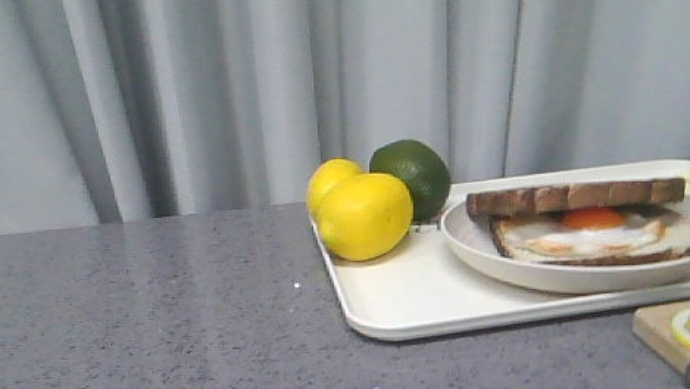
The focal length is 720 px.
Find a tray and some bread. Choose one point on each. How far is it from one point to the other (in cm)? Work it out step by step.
Tray: pixel (414, 293), depth ≈ 49.8 cm
Bread: pixel (550, 198), depth ≈ 48.8 cm
Offset across the image ≈ 11.2 cm
Depth offset = 49.8 - 48.8 = 1.0 cm
Distance = √(offset across the image² + depth offset²) = √(11.2² + 1.0²) = 11.2 cm
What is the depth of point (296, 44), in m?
0.662
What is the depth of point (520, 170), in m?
0.757
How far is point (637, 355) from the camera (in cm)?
40.5
